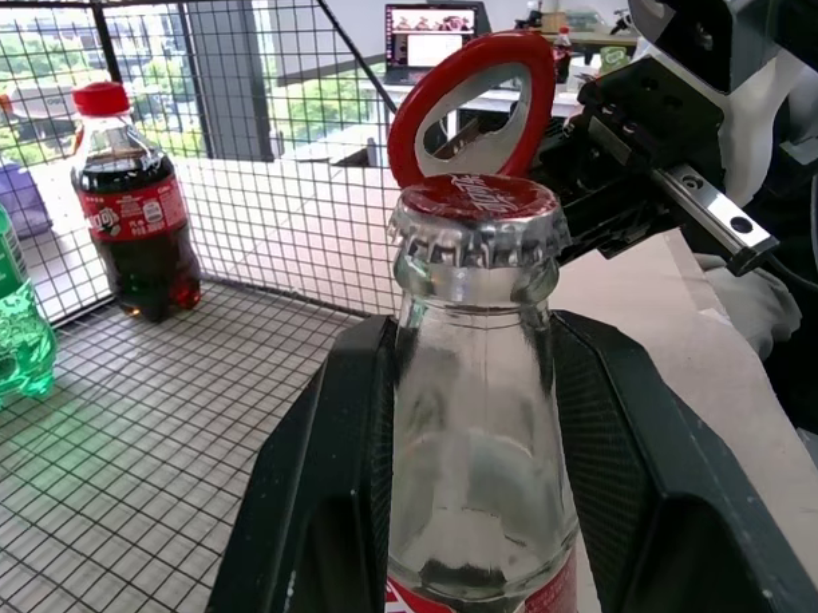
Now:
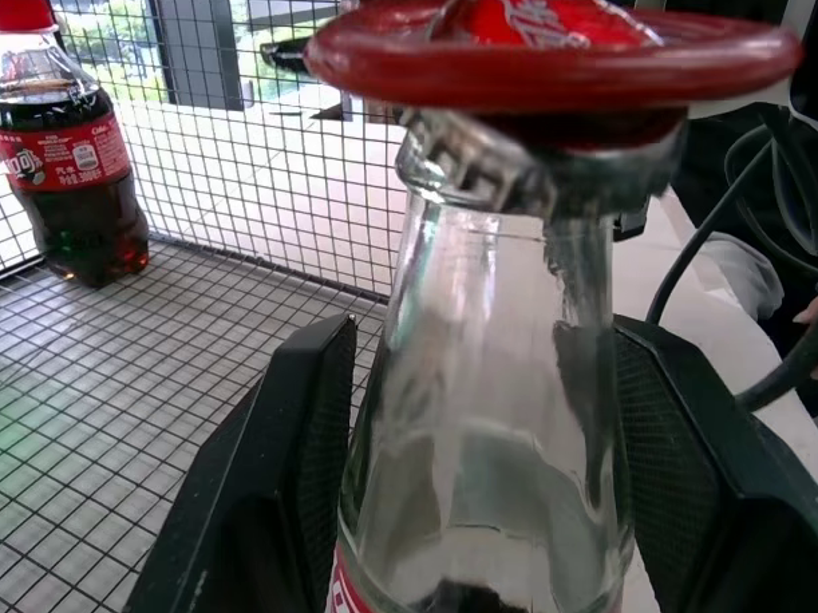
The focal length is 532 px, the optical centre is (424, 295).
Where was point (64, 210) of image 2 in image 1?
[132, 257]
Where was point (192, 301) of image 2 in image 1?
[238, 331]
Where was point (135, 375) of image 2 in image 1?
[194, 393]
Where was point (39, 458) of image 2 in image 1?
[120, 459]
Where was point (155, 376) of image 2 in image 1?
[210, 394]
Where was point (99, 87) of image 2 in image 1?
[163, 153]
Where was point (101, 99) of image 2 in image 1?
[164, 163]
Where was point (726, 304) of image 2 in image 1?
[715, 321]
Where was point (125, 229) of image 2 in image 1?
[181, 271]
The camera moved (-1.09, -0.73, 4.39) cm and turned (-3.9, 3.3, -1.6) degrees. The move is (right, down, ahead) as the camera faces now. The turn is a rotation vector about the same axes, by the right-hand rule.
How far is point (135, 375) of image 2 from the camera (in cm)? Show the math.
Match in image 1: (194, 393)
Lens distortion: small
Corrected for the turn = (194, 393) rotated by (3.9, -3.3, 1.6) degrees = (157, 351)
Shift in y = 351 − 375 = -24 px
Pixels from centre = 351 − 295 = 56 px
Depth = (focal length × move down − pixels from centre × move ahead) / shift = (532 × (-0.73) − 56 × 4.39) / (-24) = (-388.36 − 245.84) / (-24) = -634.2 / (-24) = 26.4 cm
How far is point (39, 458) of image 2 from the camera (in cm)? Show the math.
Match in image 1: (120, 459)
Lens distortion: small
Corrected for the turn = (120, 459) rotated by (3.9, -3.3, 1.6) degrees = (80, 416)
Shift in y = 416 − 458 = -42 px
Pixels from centre = 416 − 295 = 121 px
Depth = (focal length × move down − pixels from centre × move ahead) / shift = (532 × (-0.73) − 121 × 4.39) / (-42) = (-388.36 − 531.19) / (-42) = -919.55 / (-42) = 21.9 cm
